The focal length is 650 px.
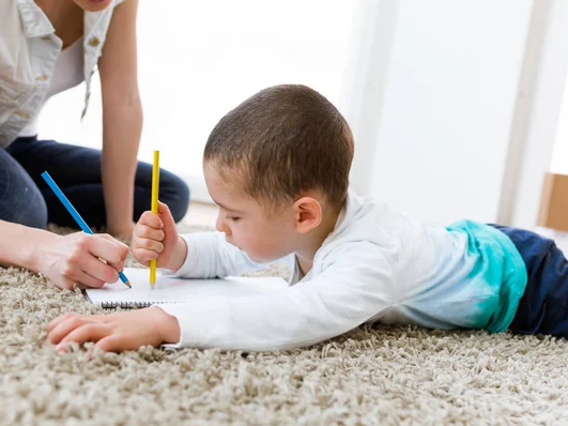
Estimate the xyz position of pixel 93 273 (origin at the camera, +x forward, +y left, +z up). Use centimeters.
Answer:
(86, 25, -8)

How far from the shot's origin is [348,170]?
0.88m

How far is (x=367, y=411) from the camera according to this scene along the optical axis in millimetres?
615

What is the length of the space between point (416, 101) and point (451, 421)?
1.77 metres

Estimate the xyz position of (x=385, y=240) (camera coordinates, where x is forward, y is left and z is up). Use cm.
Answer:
(86, -13, -4)

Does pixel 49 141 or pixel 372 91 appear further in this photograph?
pixel 372 91

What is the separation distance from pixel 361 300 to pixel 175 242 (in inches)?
12.2

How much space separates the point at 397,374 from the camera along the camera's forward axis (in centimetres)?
73

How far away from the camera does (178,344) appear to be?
696 mm

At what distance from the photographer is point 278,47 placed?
2.42 metres

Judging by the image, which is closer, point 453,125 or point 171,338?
point 171,338

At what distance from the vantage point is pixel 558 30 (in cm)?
221

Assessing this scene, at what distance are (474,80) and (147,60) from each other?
116cm

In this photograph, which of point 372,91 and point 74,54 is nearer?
point 74,54

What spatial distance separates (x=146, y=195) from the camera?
154 centimetres

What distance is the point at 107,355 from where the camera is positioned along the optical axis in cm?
63

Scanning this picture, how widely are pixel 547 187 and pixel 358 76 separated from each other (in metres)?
0.76

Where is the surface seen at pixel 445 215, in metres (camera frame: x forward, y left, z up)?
(2.29, -0.56, -0.01)

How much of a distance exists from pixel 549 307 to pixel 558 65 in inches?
57.7

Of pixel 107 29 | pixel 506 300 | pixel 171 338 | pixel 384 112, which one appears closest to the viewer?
pixel 171 338

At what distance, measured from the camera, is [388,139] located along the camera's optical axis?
2335 millimetres

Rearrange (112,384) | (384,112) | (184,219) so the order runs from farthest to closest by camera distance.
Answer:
(384,112) → (184,219) → (112,384)

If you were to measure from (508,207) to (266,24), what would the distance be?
1.10 m
